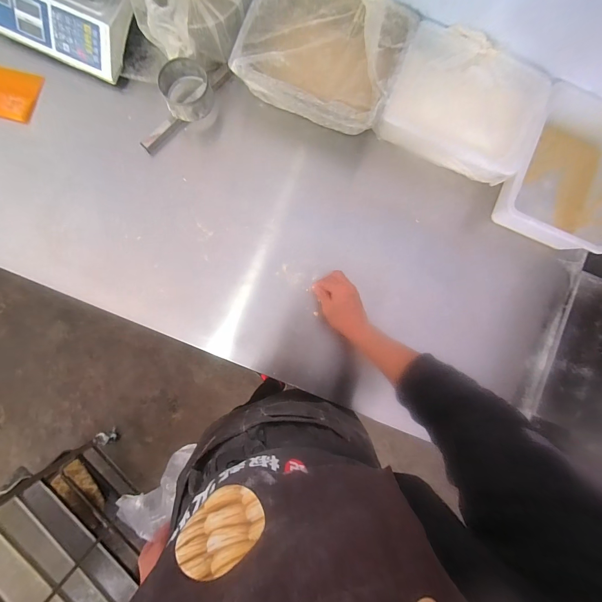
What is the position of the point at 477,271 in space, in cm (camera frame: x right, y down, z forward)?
(41.6, -7.0, 72.2)

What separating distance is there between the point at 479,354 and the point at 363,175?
1.672 feet

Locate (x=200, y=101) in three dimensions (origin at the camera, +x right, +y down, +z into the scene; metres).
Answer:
(-0.225, -0.446, 0.686)

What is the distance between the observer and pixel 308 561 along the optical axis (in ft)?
0.72

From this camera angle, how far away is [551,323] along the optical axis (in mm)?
712

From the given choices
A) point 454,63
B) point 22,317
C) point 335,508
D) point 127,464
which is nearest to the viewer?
point 335,508

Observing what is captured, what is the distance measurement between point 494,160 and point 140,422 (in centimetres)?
162.8

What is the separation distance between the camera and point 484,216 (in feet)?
2.43

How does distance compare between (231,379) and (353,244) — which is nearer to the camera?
(353,244)

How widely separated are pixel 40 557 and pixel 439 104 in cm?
160.1

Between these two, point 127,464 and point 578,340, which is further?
point 127,464

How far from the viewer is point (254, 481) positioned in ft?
1.04

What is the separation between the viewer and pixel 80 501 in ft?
3.86

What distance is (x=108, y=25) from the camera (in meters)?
0.62

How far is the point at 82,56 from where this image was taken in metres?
0.67

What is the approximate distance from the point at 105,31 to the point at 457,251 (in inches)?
34.83

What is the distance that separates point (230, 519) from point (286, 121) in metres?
0.78

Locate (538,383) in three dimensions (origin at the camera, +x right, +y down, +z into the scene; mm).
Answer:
(545, 189, 704)

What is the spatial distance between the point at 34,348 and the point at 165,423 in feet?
2.44

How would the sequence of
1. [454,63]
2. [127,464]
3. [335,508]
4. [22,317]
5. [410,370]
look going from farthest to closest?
[22,317] > [127,464] > [454,63] > [410,370] > [335,508]

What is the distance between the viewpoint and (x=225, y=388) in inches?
58.19

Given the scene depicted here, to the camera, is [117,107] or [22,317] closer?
[117,107]

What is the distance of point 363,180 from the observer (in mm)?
762
